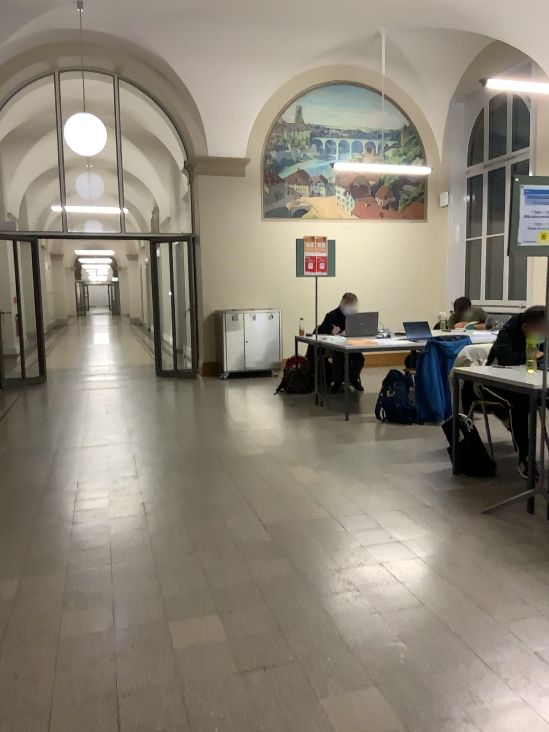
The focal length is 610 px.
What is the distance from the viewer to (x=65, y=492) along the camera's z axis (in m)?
3.89

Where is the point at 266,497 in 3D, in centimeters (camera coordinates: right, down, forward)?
(-4, 85, 370)

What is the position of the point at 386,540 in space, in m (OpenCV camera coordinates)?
(0.56, 0.91, 3.05)

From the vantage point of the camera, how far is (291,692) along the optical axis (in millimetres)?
1919

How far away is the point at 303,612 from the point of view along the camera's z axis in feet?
7.82

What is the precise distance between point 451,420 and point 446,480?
0.45 m

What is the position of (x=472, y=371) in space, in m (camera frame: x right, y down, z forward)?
(1.25, 0.09, 3.86)

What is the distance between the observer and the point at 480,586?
257 cm

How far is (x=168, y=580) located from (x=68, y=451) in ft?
8.00

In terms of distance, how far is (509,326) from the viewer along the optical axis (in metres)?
4.19

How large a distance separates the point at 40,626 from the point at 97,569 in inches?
18.5

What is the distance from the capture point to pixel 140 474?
13.7 ft

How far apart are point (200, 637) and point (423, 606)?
880 millimetres

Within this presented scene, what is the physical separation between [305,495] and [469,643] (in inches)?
65.7

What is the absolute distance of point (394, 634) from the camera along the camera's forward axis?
87.4 inches

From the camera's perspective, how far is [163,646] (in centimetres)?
218

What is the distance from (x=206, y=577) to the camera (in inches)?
106
